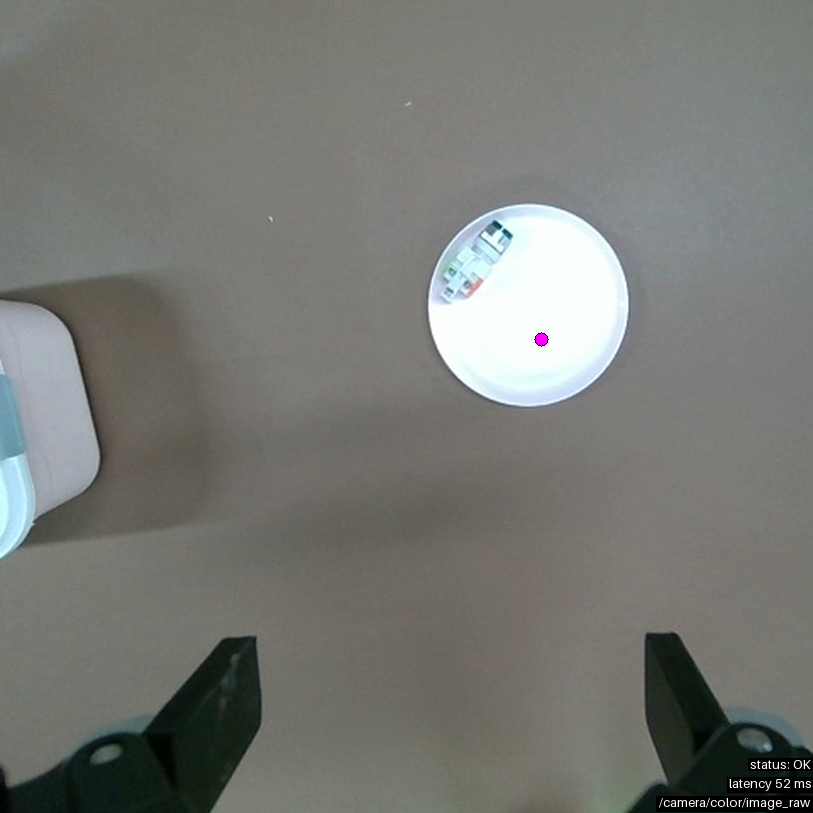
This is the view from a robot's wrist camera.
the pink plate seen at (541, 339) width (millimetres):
185
